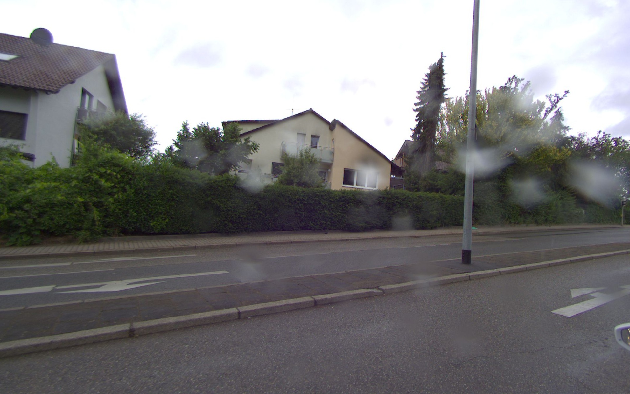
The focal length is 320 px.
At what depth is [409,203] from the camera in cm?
1950

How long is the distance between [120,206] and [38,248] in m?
2.60

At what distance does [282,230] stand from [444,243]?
23.5ft

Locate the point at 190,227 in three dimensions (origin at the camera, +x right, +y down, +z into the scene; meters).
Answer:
(-5.17, 1.08, 13.17)

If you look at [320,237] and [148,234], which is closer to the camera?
[148,234]

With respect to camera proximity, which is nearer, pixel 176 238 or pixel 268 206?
pixel 176 238

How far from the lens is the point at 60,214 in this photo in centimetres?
1084

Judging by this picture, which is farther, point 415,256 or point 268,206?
point 268,206

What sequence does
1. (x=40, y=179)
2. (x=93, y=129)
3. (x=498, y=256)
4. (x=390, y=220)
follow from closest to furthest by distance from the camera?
(x=498, y=256) → (x=40, y=179) → (x=93, y=129) → (x=390, y=220)

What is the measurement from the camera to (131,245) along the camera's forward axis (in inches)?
421

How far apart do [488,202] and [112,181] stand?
925 inches

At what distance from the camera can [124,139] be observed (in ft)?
48.8

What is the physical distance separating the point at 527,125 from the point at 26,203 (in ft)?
96.2

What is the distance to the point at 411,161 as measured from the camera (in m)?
32.2

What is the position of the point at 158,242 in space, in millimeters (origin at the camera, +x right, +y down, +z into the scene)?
(-5627, 1479, 11474)

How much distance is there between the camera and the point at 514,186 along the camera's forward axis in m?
26.5

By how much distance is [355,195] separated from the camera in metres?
17.4

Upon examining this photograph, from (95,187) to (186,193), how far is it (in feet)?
9.95

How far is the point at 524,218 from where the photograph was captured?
27046 millimetres

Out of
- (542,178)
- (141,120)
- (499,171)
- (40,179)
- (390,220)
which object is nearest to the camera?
(40,179)

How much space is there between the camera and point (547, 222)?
28.4m

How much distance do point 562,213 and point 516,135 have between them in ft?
39.4

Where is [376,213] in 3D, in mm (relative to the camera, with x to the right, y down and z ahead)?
(3351, 791, 18306)
